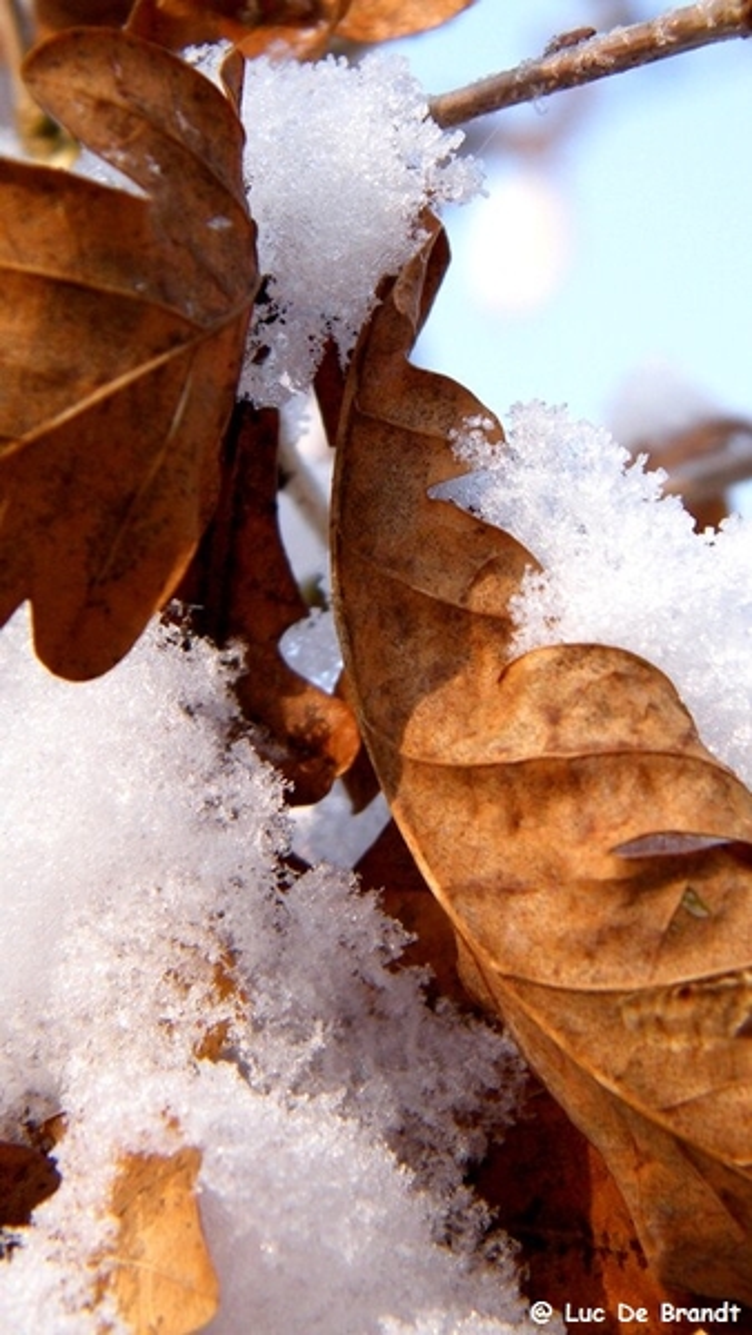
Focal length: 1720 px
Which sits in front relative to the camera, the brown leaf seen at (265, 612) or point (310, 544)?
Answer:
the brown leaf seen at (265, 612)
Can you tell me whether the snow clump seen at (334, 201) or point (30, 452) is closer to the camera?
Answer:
point (30, 452)
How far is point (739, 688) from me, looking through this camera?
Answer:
6.0 inches
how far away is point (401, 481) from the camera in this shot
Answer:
6.0 inches
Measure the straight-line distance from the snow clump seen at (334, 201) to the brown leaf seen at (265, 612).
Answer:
1.6 inches
